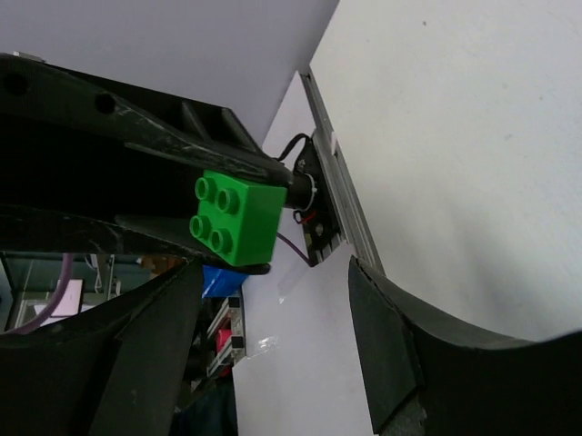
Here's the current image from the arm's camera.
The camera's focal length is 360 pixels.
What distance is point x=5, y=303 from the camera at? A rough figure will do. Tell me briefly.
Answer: The camera sees point x=5, y=303 at a depth of 3.69 m.
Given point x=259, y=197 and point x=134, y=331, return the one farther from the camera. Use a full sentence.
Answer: Of point x=259, y=197 and point x=134, y=331, the one with the larger depth is point x=259, y=197.
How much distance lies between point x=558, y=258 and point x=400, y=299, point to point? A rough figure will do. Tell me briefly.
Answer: Between point x=558, y=258 and point x=400, y=299, the distance is 0.24 m.
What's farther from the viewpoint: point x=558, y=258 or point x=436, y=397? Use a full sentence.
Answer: Of point x=558, y=258 and point x=436, y=397, the one farther from the camera is point x=558, y=258.
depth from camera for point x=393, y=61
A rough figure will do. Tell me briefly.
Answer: The image puts point x=393, y=61 at a depth of 0.47 m.
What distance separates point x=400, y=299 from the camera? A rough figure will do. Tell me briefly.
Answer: By my estimate, point x=400, y=299 is 0.10 m from the camera.
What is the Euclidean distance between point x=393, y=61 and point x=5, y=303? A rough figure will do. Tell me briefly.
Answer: The Euclidean distance from point x=393, y=61 to point x=5, y=303 measures 4.62 m.
